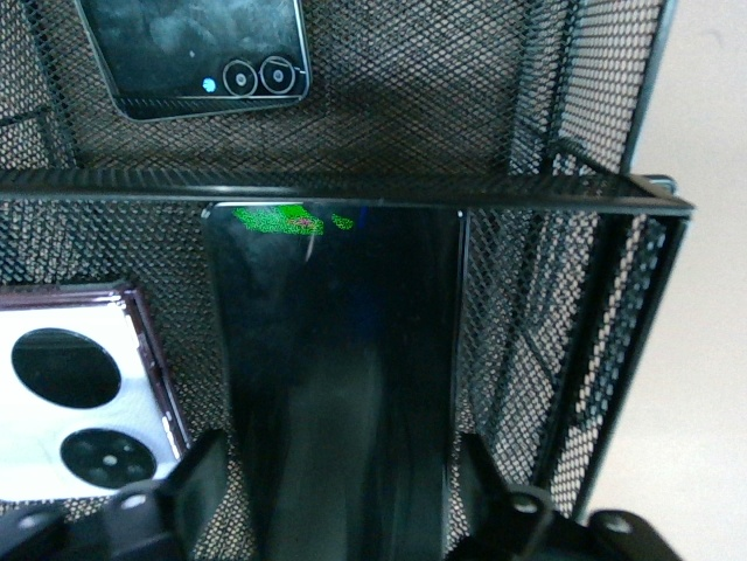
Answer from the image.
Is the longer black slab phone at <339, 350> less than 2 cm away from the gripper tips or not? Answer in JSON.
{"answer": false}
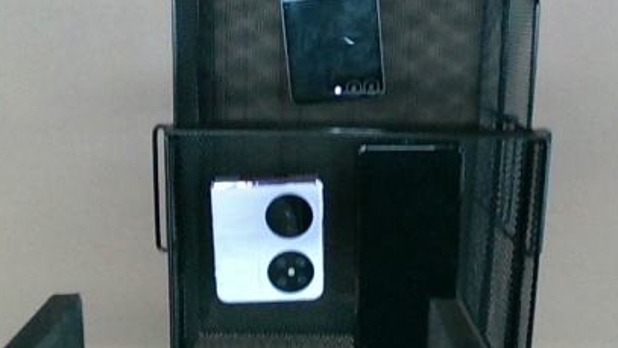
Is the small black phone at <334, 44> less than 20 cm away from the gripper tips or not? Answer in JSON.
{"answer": false}
